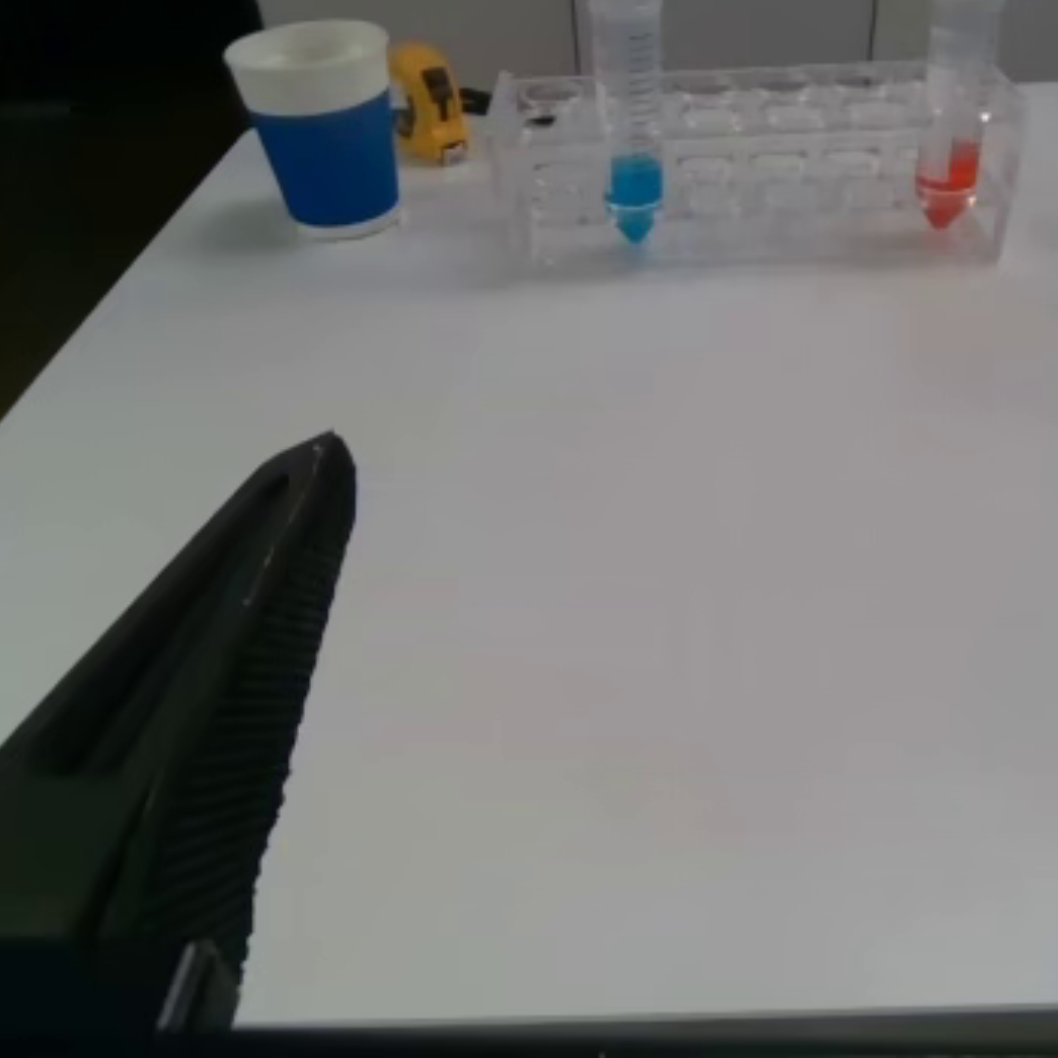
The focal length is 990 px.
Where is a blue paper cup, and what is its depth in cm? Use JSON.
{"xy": [311, 68], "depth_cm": 45.1}
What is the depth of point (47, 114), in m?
2.84
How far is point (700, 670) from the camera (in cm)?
28.9
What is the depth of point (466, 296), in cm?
46.2
